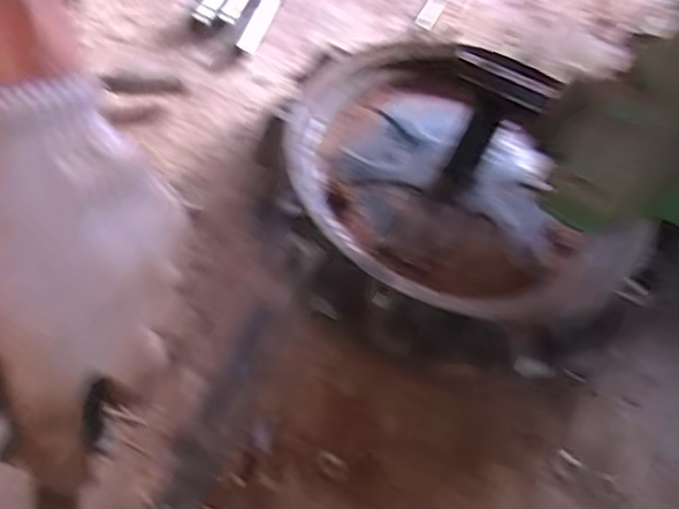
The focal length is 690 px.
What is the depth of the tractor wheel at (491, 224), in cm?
62.7
